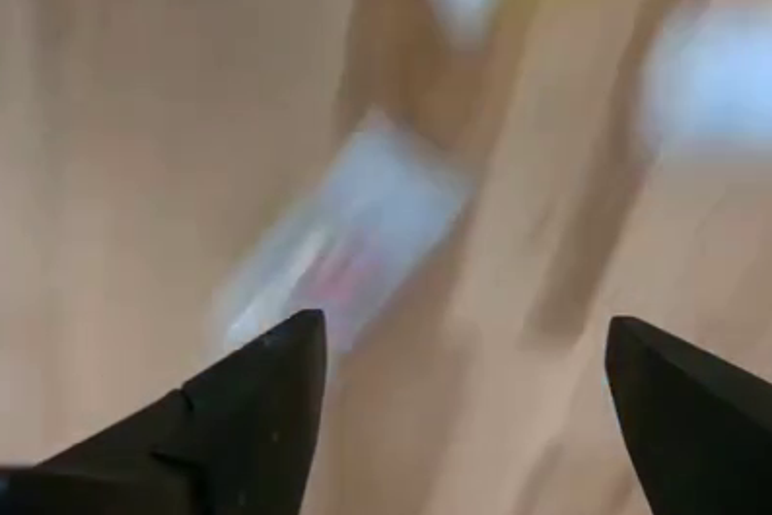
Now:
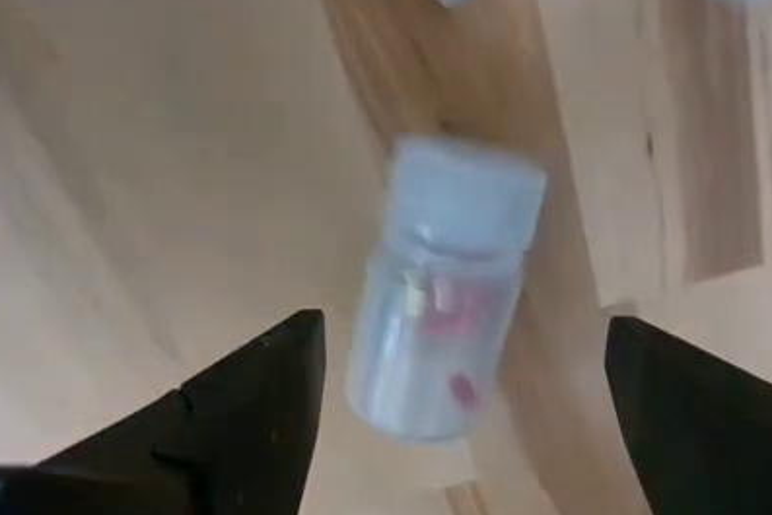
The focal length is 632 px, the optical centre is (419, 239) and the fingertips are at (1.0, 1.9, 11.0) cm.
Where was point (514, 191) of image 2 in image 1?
[439, 201]
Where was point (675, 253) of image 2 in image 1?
[525, 305]
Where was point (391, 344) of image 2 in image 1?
[273, 281]
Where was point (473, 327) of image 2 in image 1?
[354, 292]
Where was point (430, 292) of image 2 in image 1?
[331, 251]
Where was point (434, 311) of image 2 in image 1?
[326, 268]
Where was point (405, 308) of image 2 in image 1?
[299, 260]
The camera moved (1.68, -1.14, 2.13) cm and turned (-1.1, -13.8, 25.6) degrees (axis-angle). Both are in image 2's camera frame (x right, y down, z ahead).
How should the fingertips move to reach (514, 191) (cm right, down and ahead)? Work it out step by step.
Match in image 1: (439, 201)
Lens distortion: small
Without the rotation = (439, 201) rotated by (1.1, 13.8, -25.6) degrees = (568, 148)
Disparity in x = 568 − 514 = 54 px
Pixels from centre = 568 − 419 = 149 px
Depth = (focal length × move right − pixels from centre × move ahead) ÷ disparity = (632 × 1.68 − 149 × 2.13) ÷ 54 = (1061.76 − 317.37) ÷ 54 = 744.39 ÷ 54 = 13.8 cm
Right of the camera = (x − centre x) × depth ÷ focal length = (514 − 419) × 13.8 ÷ 632 = 2.1 cm
Down from the camera = (y − centre y) × depth ÷ focal length = (191 − 239) × 13.8 ÷ 632 = -1.0 cm
From the fingertips = (right, down, depth) − fingertips = (2.1, -1.0, 13.8) − (1.0, 1.9, 11.0) = (1.1, -2.9, 2.8) cm
Would the fingertips close on that exact spot? no
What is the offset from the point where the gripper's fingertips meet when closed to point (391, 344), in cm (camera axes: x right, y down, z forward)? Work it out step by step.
Match in image 1: (273, 281)
Lens distortion: small
Without the rotation = (273, 281) rotated by (1.1, 13.8, -25.6) degrees = (452, 293)
Disparity in x = 452 − 391 = 61 px
Pixels from centre = 452 − 419 = 33 px
Depth = (focal length × move right − pixels from centre × move ahead) ÷ disparity = (632 × 1.68 − 33 × 2.13) ÷ 61 = (1061.76 − 70.29) ÷ 61 = 991.47 ÷ 61 = 16.3 cm
Right of the camera = (x − centre x) × depth ÷ focal length = (391 − 419) × 16.3 ÷ 632 = -0.7 cm
Down from the camera = (y − centre y) × depth ÷ focal length = (344 − 239) × 16.3 ÷ 632 = 2.7 cm
From the fingertips = (right, down, depth) − fingertips = (-0.7, 2.7, 16.3) − (1.0, 1.9, 11.0) = (-1.7, 0.8, 5.3) cm
Would the fingertips close on that exact spot? no
